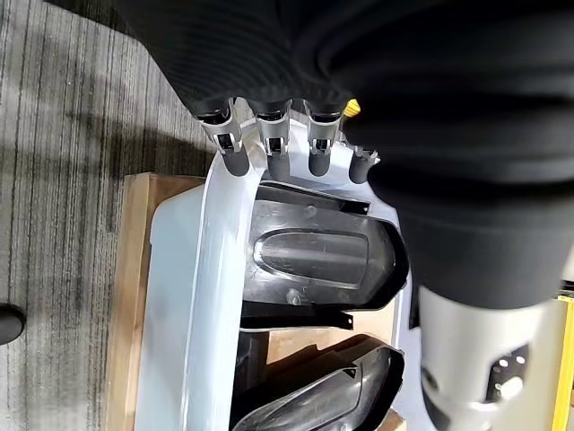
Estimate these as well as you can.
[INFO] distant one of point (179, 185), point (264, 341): Point (179, 185).
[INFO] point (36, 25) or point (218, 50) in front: Point (218, 50).
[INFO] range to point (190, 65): 0.077 metres.
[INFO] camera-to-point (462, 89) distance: 0.044 metres.
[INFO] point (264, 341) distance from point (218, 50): 0.271 metres.
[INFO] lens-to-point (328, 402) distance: 0.307 metres.
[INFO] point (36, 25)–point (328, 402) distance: 0.712 metres.
